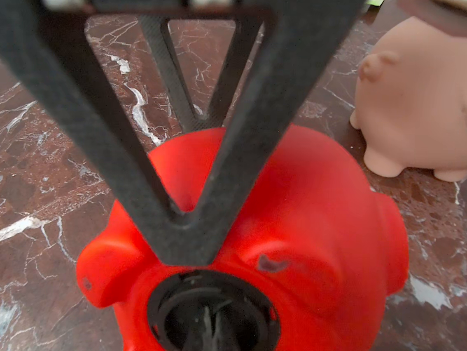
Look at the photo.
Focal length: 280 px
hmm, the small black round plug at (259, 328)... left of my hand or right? Right.
